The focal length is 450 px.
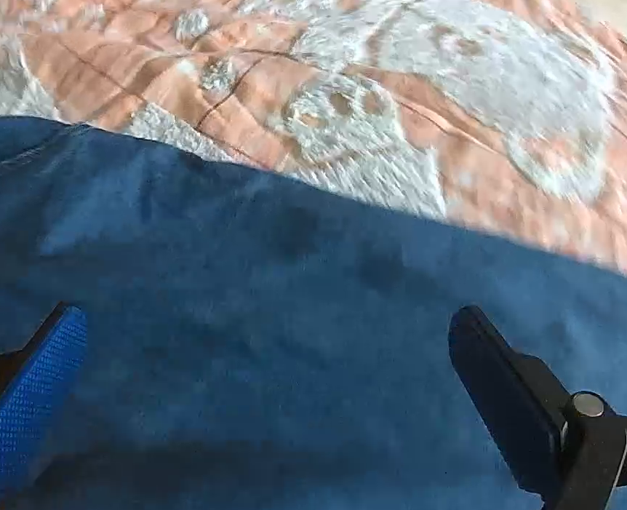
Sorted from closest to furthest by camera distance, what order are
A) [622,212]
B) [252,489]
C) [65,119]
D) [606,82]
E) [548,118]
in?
[252,489] < [65,119] < [622,212] < [548,118] < [606,82]

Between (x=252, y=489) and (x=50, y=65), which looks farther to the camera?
(x=50, y=65)

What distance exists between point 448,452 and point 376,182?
126 millimetres

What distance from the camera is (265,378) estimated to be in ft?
0.503

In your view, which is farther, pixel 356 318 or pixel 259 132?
pixel 259 132

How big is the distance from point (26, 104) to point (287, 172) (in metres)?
0.157

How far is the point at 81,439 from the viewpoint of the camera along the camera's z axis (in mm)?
130

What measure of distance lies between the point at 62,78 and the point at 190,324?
168 millimetres

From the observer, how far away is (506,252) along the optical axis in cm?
19.1

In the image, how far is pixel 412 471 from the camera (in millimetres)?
143

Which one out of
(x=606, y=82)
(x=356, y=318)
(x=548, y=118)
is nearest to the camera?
(x=356, y=318)

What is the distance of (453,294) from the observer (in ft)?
0.582

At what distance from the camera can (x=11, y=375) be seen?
0.072 m

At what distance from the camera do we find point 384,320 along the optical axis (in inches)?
6.64

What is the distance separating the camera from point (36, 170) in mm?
166

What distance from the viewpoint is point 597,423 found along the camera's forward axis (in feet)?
0.214

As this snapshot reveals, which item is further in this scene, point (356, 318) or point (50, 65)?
point (50, 65)

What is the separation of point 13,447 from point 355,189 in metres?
0.175

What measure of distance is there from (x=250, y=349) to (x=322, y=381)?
0.028 m

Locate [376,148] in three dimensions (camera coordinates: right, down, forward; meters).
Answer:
(0.033, -0.053, 0.221)

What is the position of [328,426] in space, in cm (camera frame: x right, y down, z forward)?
(0.6, 6.0, 14.9)

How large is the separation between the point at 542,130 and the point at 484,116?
0.044 m

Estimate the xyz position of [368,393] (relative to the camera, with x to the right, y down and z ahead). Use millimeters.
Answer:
(20, 51, 156)
